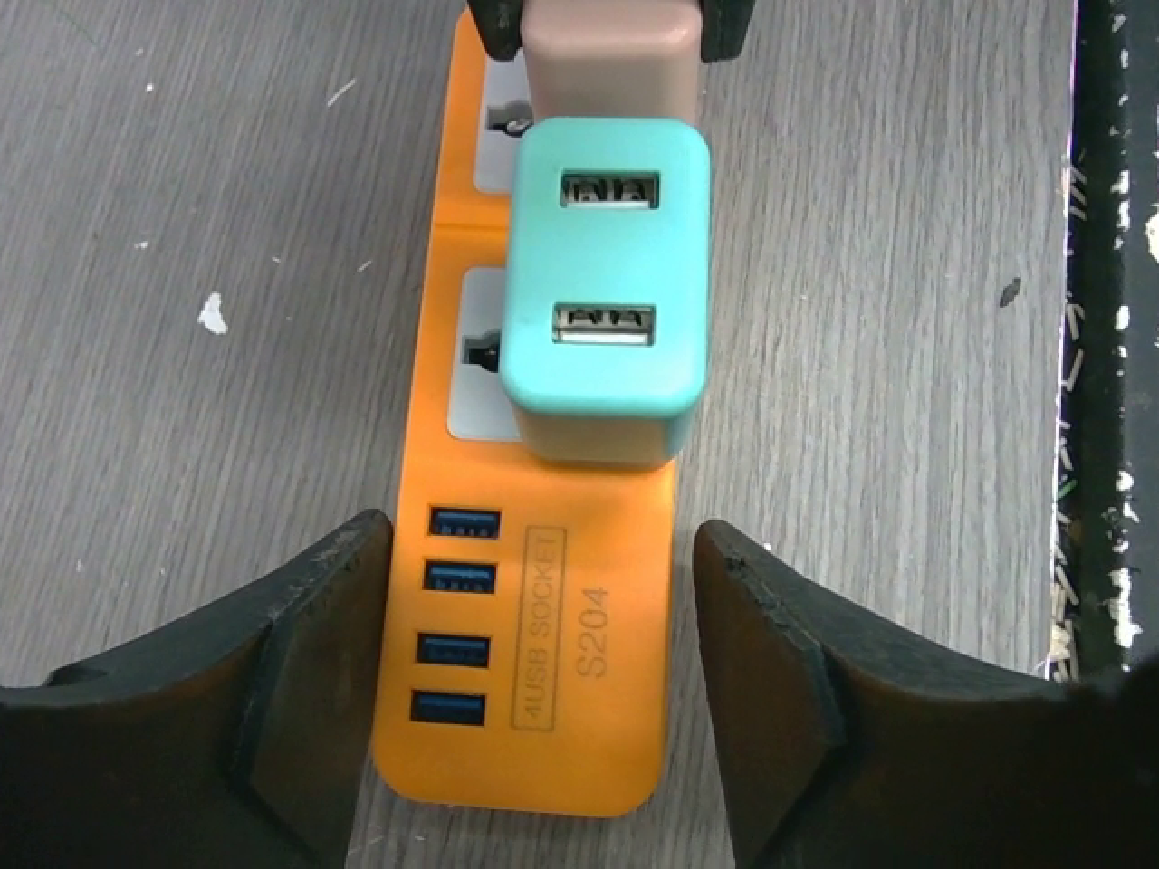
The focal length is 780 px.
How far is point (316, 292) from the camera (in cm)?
18.3
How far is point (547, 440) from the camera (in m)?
0.108
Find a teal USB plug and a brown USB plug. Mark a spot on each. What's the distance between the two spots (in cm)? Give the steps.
Teal USB plug: pixel (605, 294), depth ≈ 9.5 cm
Brown USB plug: pixel (611, 49), depth ≈ 10.5 cm
Gap in the image plane ≈ 3.5 cm
Depth gap = 10.5 - 9.5 = 1.0 cm
Total distance = sqrt(gap in the image plane^2 + depth gap^2) = sqrt(3.5^2 + 1.0^2) = 3.6 cm
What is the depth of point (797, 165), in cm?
18.3
